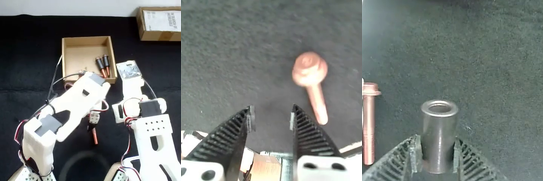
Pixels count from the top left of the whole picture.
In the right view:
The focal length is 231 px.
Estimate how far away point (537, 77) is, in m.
0.22
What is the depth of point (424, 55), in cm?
21.8
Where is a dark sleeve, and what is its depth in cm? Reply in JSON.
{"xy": [439, 134], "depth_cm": 12.0}
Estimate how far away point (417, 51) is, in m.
0.22
